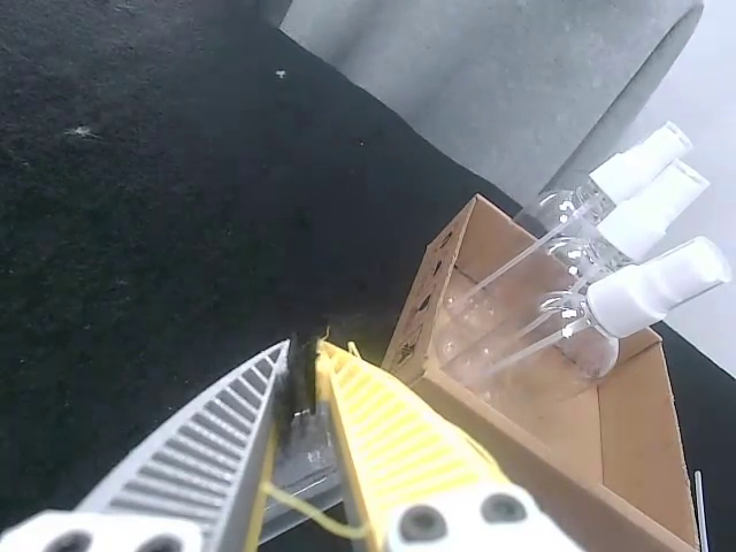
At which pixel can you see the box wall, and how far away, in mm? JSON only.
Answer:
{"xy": [449, 265], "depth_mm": 273}

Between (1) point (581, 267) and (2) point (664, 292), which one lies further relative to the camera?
(1) point (581, 267)

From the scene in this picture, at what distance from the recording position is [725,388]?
44.6 cm

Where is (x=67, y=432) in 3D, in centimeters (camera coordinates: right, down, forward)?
(-9.7, 5.5, 17.7)

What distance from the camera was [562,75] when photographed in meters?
0.44

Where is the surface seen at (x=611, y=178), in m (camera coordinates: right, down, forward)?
(0.128, -0.045, 0.261)

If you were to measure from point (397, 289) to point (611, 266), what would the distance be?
11.6cm

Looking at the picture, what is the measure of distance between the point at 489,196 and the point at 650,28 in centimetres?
19.3

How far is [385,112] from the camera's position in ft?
1.40

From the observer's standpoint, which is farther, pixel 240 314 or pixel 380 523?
pixel 240 314

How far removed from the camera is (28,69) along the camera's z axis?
0.26 metres

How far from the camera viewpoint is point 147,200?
0.25m

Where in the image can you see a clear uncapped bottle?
[301,443]

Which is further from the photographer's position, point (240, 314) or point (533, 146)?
point (533, 146)

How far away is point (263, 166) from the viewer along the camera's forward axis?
30.8 cm

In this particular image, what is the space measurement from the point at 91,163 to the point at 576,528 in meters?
0.27

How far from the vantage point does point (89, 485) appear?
172 mm

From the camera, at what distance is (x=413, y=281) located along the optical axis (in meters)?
0.32

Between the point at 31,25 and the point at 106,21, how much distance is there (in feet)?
0.15
